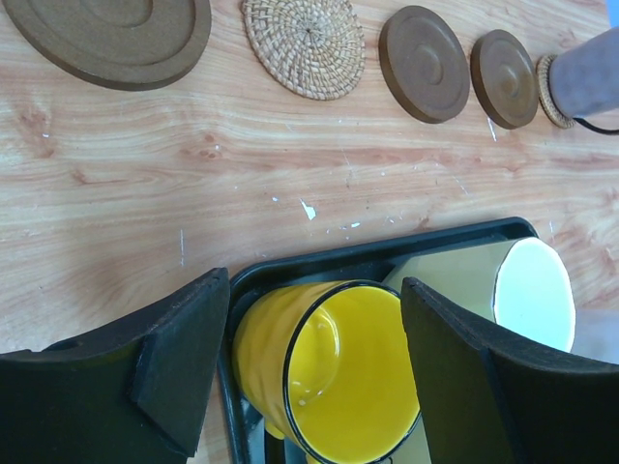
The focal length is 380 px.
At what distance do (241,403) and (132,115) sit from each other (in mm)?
181

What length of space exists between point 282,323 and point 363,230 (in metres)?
0.137

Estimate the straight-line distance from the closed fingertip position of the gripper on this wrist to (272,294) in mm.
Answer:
86

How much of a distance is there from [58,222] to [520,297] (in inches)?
10.02

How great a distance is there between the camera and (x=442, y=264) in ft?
0.795

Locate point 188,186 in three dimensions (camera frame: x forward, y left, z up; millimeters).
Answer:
(233, 79, 31)

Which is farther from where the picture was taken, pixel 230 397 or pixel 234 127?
pixel 234 127

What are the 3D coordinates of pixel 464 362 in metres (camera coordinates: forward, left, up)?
(0.085, -0.034, -0.029)

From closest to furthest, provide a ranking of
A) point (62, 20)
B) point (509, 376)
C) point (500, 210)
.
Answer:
1. point (509, 376)
2. point (62, 20)
3. point (500, 210)

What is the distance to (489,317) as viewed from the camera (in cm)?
19.7

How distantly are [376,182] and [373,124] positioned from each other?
0.050 metres

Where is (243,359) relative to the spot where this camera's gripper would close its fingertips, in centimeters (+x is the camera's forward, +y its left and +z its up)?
(5.7, 3.9, -4.9)

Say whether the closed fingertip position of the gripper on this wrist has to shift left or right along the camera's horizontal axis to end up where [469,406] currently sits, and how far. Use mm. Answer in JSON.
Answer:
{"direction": "right", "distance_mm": 34}

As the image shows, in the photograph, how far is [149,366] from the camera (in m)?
0.081

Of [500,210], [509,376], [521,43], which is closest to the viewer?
[509,376]

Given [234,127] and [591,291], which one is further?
[591,291]

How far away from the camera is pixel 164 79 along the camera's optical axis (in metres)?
0.224

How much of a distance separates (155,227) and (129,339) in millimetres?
154

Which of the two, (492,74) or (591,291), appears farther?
(591,291)

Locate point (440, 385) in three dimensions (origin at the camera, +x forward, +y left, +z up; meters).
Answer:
(0.101, -0.033, -0.040)

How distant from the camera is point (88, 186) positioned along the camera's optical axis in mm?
205

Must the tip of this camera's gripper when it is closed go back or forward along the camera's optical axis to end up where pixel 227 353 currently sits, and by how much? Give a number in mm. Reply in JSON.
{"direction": "forward", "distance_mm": 73}

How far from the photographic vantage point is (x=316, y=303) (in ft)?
0.569

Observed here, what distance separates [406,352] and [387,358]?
0.052 ft

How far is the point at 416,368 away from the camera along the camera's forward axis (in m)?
0.125

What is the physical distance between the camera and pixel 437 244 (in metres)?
0.328

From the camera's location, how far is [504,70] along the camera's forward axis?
1.352 feet
